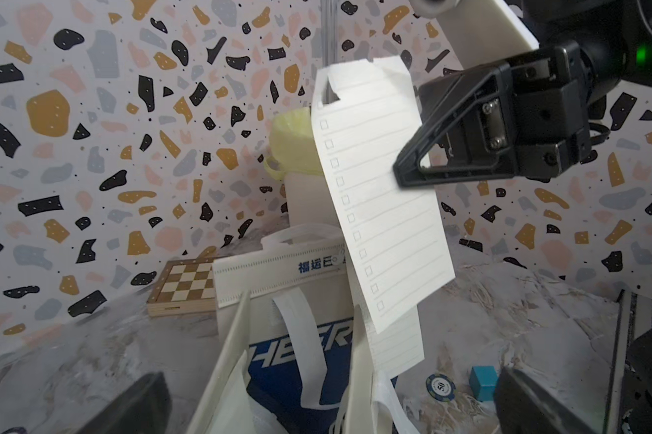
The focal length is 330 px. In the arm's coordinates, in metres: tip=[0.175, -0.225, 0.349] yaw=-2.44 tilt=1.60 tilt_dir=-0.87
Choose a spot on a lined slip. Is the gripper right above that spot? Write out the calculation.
Lined slip: at (389, 219)
Spot straight below the gripper: below the picture
Offset right in the picture ~ 0.031 m
Offset up in the picture ~ 0.099 m
Picture right, in the arm's axes = (cos(yaw), sin(yaw)) = (cos(-2.44), sin(-2.44)) = (-0.764, -0.645)
Picture up, in the arm's axes = (-sin(yaw), cos(yaw)) = (0.645, -0.764)
Move = offset right * picture right + offset up * picture up = 0.031 * (-0.764, -0.645) + 0.099 * (0.645, -0.764) = (0.040, -0.096) m
Target = tip + move = (0.175, -0.225) + (0.040, -0.096) = (0.215, -0.321) m
Length of the move = sqrt(0.040**2 + (-0.096)**2) = 0.104 m
Lined up (within 0.02 m)? 0.104 >= 0.02, so no
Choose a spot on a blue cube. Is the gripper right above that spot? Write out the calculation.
Blue cube: at (482, 374)
Spot straight below the gripper: below the picture
Offset right in the picture ~ 0.199 m
Offset up in the picture ~ 0.249 m
Picture right, in the arm's axes = (cos(yaw), sin(yaw)) = (cos(-2.44), sin(-2.44)) = (-0.764, -0.645)
Picture up, in the arm's axes = (-sin(yaw), cos(yaw)) = (0.645, -0.764)
Move = offset right * picture right + offset up * picture up = 0.199 * (-0.764, -0.645) + 0.249 * (0.645, -0.764) = (0.009, -0.319) m
Target = tip + move = (0.175, -0.225) + (0.009, -0.319) = (0.184, -0.544) m
Length of the move = sqrt(0.009**2 + (-0.319)**2) = 0.319 m
Lined up (within 0.02 m)? 0.319 >= 0.02, so no
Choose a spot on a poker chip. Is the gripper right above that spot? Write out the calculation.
Poker chip: at (439, 383)
Spot straight below the gripper: below the picture
Offset right in the picture ~ 0.147 m
Offset up in the picture ~ 0.256 m
Picture right, in the arm's axes = (cos(yaw), sin(yaw)) = (cos(-2.44), sin(-2.44)) = (-0.764, -0.645)
Picture up, in the arm's axes = (-sin(yaw), cos(yaw)) = (0.645, -0.764)
Move = offset right * picture right + offset up * picture up = 0.147 * (-0.764, -0.645) + 0.256 * (0.645, -0.764) = (0.053, -0.290) m
Target = tip + move = (0.175, -0.225) + (0.053, -0.290) = (0.228, -0.515) m
Length of the move = sqrt(0.053**2 + (-0.290)**2) = 0.295 m
Lined up (within 0.02 m)? 0.295 >= 0.02, so no
